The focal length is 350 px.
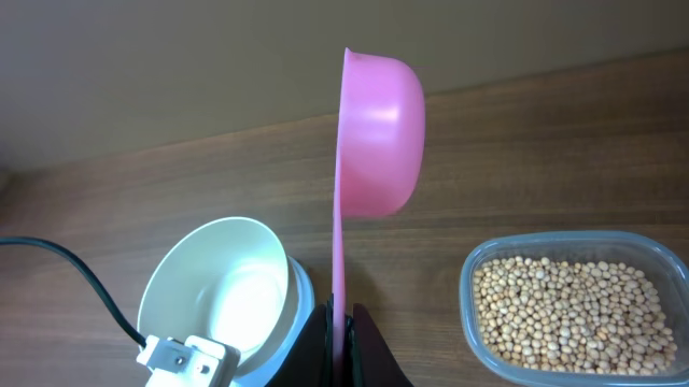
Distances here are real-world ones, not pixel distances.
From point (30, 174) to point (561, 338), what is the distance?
108.8 centimetres

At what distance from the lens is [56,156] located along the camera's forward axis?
0.77 m

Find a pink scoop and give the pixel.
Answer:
(376,128)

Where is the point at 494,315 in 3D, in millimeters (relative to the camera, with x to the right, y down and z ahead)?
(126, 101, 285)

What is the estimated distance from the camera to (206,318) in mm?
398

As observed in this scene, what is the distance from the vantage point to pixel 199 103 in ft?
1.98

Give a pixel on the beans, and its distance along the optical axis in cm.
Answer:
(565, 312), 28.1 cm

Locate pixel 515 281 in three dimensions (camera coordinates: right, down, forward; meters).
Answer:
(0.149, 0.076, 0.298)

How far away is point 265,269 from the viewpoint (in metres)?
0.41

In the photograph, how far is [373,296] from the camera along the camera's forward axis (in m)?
0.39

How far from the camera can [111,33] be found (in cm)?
50.4

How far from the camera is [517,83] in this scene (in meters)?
0.50

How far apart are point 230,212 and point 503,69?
455mm

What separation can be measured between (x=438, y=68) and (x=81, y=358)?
645mm

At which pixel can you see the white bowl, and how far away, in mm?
(221, 290), 415 mm

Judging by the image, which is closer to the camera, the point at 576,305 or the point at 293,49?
the point at 576,305

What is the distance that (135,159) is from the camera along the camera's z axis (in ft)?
2.35

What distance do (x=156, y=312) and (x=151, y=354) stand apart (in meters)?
0.11

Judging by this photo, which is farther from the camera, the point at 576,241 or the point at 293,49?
the point at 293,49

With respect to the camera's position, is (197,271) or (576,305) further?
(197,271)

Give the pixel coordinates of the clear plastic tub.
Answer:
[473, 281]
